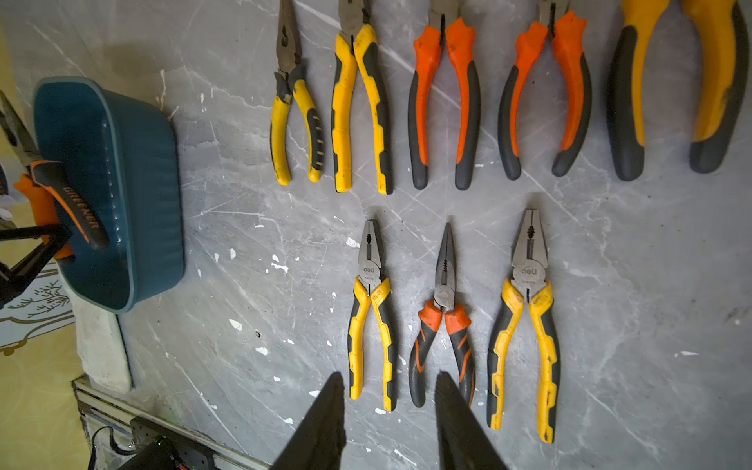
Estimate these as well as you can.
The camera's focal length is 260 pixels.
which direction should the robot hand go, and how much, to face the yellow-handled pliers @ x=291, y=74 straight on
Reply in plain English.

8.7cm to the left and 10.4cm up, roughly.

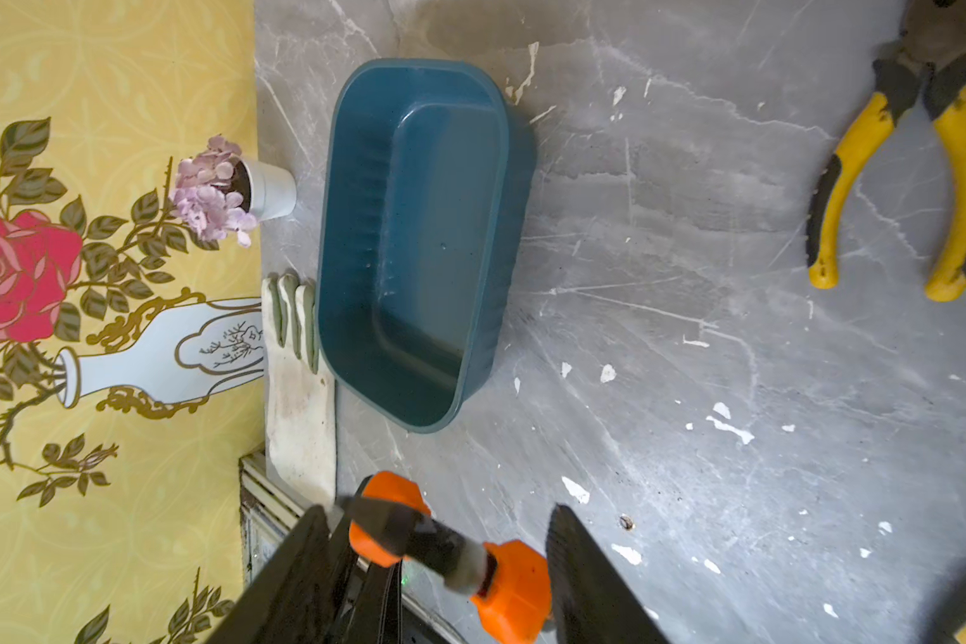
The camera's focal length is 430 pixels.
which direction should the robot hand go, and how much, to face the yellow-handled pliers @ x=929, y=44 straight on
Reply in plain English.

21.0cm to the right and 9.3cm up, roughly.

